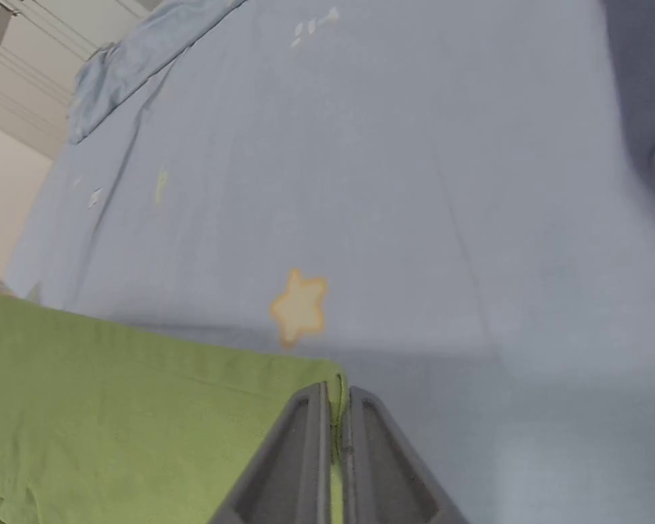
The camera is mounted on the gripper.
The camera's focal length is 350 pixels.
From the camera, how far is point 568,120? Measure in centimeters. Roughly is fine. Tell me briefly.

Somewhere near 11 cm.

Determine whether point 304,288 is positioned farther from the camera than point 86,7. (Y/N)

N.

Looking from the camera, how much further away is point 400,167 than point 466,349? Measure in centimeters. Roughly is fine. Answer in a sentence.

Point 400,167 is farther by 4 cm.

